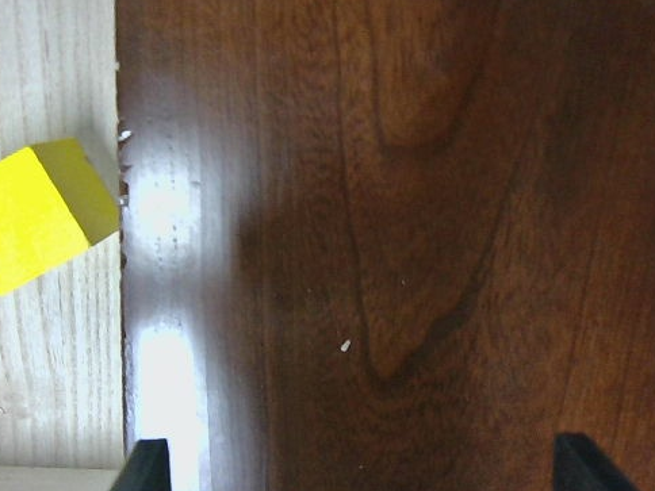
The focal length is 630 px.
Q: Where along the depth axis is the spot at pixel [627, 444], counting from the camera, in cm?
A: 25.1
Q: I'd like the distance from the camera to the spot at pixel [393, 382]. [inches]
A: 9.5
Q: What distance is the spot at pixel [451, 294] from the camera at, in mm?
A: 234
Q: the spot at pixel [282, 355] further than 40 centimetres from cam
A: No
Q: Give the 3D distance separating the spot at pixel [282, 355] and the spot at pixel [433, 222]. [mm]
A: 75
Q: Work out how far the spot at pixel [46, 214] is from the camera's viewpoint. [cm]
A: 26.1
